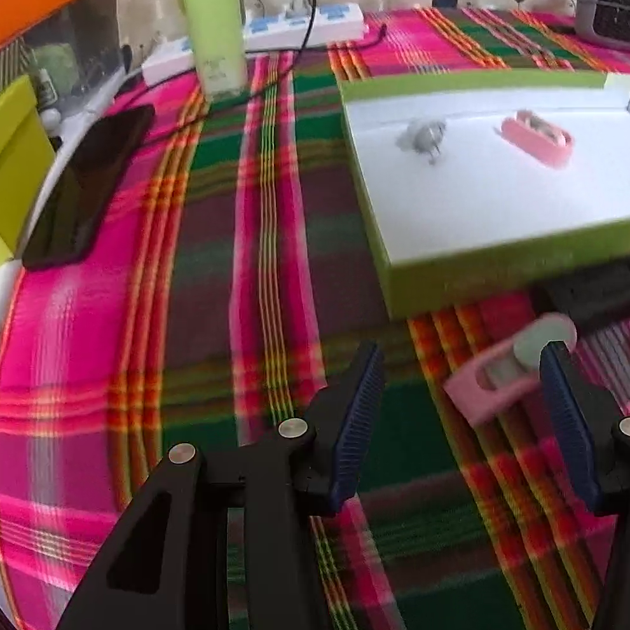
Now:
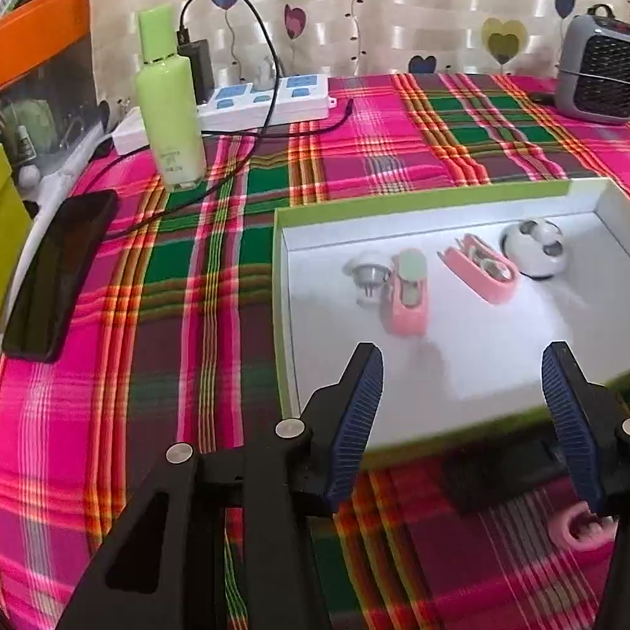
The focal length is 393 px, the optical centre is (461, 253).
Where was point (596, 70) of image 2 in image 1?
[613, 0]
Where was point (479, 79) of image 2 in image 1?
[500, 13]
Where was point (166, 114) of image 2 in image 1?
[213, 22]
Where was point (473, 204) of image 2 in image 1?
[522, 89]
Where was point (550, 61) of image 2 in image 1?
[565, 0]
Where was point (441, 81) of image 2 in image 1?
[465, 13]
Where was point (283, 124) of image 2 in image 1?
[319, 44]
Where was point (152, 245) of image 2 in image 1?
[196, 141]
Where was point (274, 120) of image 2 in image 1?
[312, 41]
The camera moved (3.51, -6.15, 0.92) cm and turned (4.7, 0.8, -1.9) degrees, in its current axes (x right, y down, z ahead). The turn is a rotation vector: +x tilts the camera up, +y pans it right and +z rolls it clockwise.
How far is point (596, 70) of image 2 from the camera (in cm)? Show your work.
In image 1: (613, 0)
Lens distortion: too large to triangulate
Depth by eye ≈ 39.9 cm
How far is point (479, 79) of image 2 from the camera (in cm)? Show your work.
In image 1: (500, 13)
Lens distortion: too large to triangulate
Depth by eye ≈ 50.1 cm
